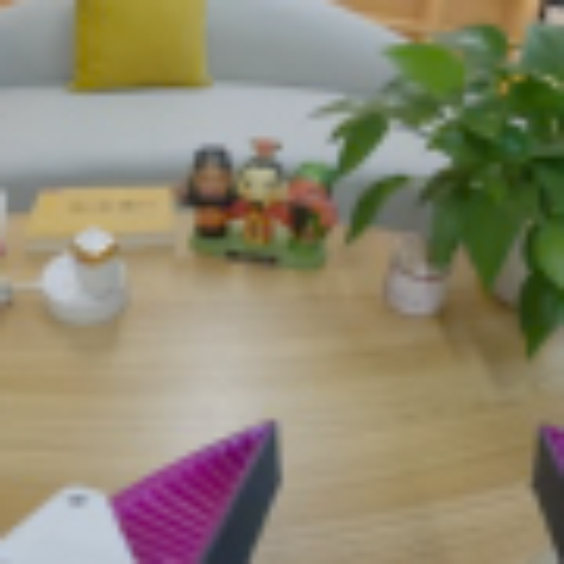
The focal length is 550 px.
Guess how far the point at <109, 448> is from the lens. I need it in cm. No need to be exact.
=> Approximately 44 cm.
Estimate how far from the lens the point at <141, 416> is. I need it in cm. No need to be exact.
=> 47 cm.
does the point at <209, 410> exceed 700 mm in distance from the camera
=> No.
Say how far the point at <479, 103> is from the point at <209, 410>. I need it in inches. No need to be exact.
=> The distance is about 15 in.
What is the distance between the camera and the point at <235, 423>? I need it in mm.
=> The depth is 473 mm.
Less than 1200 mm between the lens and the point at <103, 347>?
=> Yes.
